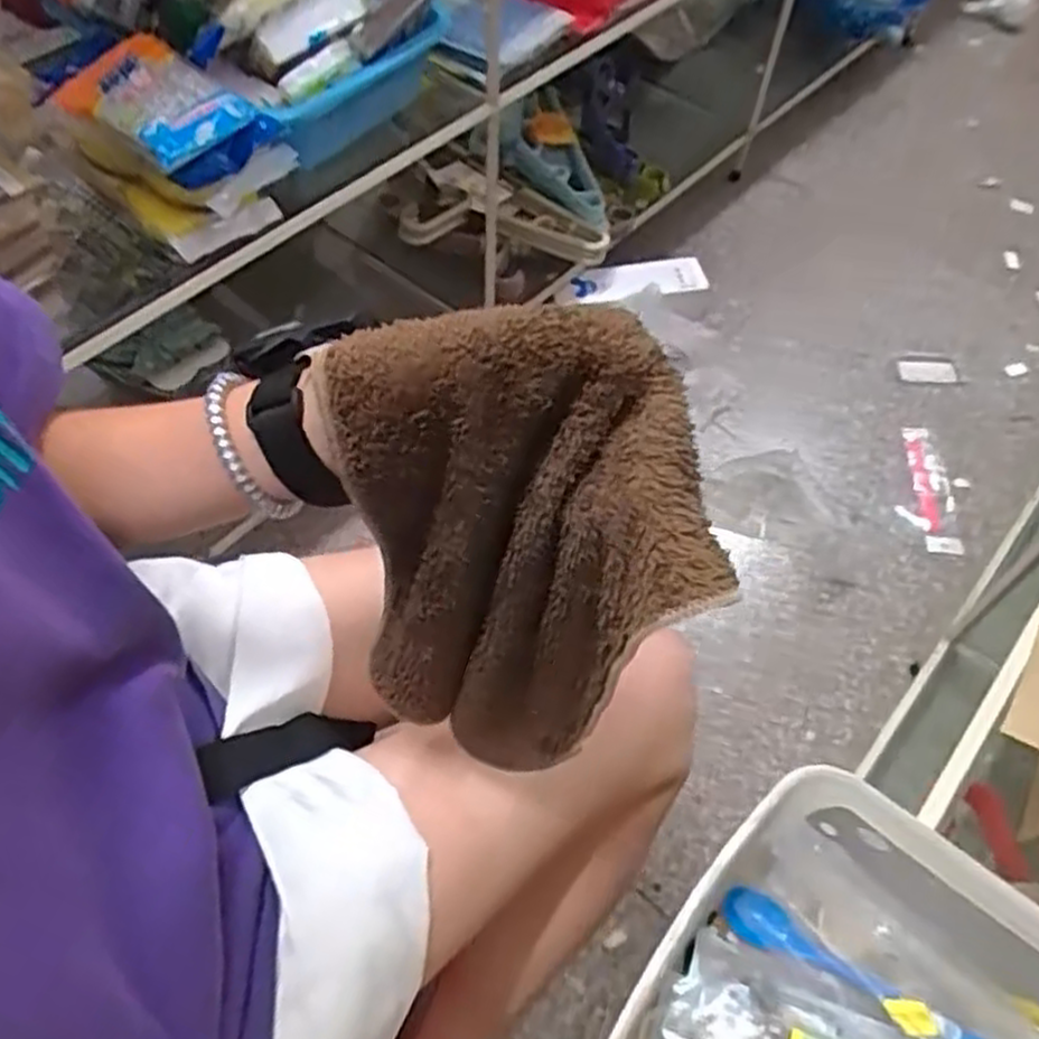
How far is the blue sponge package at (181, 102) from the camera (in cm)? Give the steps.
Edges: (91, 63), (241, 169)
Actual size ≈ 16.2 cm
Apparent size = √((241 - 91)² + (169 - 63)²) = 184 px
Focal length ≈ 850 px
Depth = focal length · actual size / apparent size = 850 · 16.2 / 184 = 74.8 cm
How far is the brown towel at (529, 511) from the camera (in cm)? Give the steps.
Edges: (527, 305), (527, 770)
Actual size ≈ 21.5 cm
Apparent size = 770 - 305 = 465 px
Depth = focal length · actual size / apparent size = 850 · 21.5 / 465 = 39.3 cm
